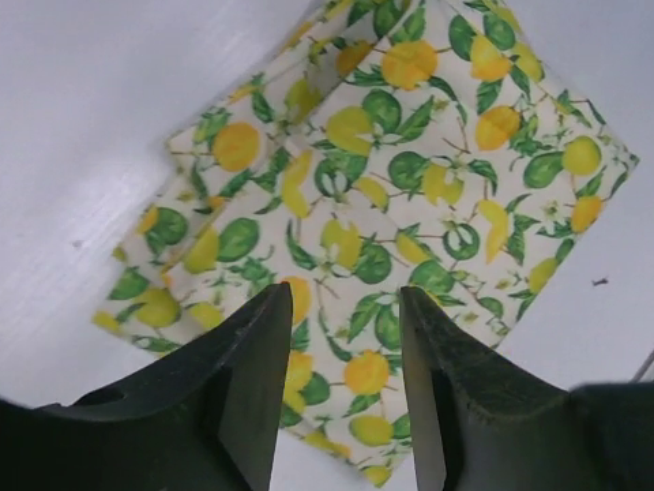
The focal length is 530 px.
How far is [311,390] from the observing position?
260mm

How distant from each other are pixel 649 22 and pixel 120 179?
0.317 m

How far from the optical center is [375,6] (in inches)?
9.75

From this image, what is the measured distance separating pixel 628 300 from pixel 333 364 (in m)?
0.212

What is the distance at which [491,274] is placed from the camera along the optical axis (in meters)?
0.264

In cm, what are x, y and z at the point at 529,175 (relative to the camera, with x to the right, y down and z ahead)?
(10.0, -3.5, 25.6)

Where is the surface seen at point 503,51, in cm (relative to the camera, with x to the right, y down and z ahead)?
(7.8, -8.6, 23.0)

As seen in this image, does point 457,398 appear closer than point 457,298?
Yes

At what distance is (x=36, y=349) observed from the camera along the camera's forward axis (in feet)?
0.819

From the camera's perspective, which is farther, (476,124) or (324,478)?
(324,478)

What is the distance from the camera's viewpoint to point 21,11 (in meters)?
0.229

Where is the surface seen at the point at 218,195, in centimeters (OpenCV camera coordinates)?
(-4.9, -2.3, 24.7)

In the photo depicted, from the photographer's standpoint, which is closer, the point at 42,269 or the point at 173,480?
the point at 173,480

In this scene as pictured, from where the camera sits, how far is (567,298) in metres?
0.324

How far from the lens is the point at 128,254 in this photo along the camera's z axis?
0.252m

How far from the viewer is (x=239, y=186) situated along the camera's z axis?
0.248 m

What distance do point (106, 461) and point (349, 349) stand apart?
8.43 inches

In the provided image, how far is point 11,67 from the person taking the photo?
0.231m

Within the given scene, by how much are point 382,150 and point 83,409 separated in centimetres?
19.9

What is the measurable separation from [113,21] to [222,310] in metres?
0.136

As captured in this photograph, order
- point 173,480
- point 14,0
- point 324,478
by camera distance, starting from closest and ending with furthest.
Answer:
point 173,480
point 14,0
point 324,478

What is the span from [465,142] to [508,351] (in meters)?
0.141

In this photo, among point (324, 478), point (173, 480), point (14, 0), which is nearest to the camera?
point (173, 480)
